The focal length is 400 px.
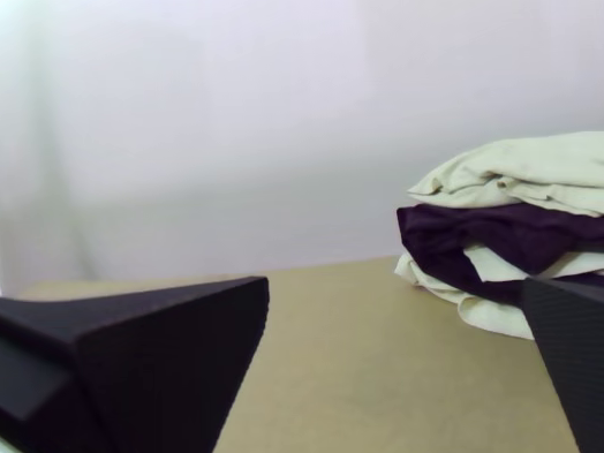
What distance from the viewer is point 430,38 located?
543 mm

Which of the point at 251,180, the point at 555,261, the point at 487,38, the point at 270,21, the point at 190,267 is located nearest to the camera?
the point at 555,261

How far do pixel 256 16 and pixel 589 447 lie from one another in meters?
0.696

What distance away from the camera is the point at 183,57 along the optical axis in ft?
2.179

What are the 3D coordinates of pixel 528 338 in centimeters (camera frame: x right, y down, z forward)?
(18.4, 10.0, 28.6)

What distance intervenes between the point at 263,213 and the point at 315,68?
26.5cm

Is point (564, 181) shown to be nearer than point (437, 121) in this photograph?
Yes

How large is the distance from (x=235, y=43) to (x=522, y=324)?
0.607 m

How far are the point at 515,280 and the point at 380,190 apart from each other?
36.5 cm

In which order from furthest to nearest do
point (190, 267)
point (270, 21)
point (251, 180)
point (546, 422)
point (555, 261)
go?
1. point (190, 267)
2. point (251, 180)
3. point (270, 21)
4. point (555, 261)
5. point (546, 422)

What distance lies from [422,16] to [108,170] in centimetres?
68.8

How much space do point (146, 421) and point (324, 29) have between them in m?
0.630

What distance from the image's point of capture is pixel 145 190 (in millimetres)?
768

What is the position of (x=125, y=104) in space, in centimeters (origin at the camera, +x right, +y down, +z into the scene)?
(-37.4, -23.1, 72.7)

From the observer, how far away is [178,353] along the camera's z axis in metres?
0.073

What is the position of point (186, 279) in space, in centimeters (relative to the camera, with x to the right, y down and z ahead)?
(-20.8, 9.5, 68.0)

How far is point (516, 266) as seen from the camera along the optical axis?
28.5 cm

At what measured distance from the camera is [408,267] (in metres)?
0.425

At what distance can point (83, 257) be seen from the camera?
88.8 cm

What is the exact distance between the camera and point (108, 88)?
2.391ft

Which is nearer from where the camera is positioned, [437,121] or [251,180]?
[437,121]

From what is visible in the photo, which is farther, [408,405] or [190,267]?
[190,267]

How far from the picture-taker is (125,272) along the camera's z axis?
0.852 metres
